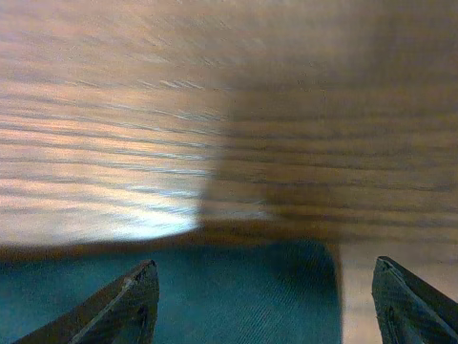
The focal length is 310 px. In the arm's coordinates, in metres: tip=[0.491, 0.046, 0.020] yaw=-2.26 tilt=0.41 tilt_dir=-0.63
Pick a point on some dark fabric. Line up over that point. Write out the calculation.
Dark fabric: pixel (245, 295)
Going straight down, the gripper lands at: (264, 260)
Offset right in the picture ~ -0.007 m
Offset up in the picture ~ -0.014 m
Picture right, in the arm's axes = (cos(yaw), sin(yaw)) = (cos(-2.26), sin(-2.26)) = (-0.636, -0.772)
Picture up, in the arm's axes = (-sin(yaw), cos(yaw)) = (0.772, -0.636)
Move = offset right * picture right + offset up * picture up = -0.007 * (-0.636, -0.772) + (-0.014) * (0.772, -0.636) = (-0.006, 0.014) m
Goal = tip + move = (0.491, 0.046) + (-0.006, 0.014) = (0.485, 0.060) m
Distance to move = sqrt((-0.006)**2 + 0.014**2) = 0.015 m
Lined up already (within 0.02 m)? 0.015 < 0.02, so yes
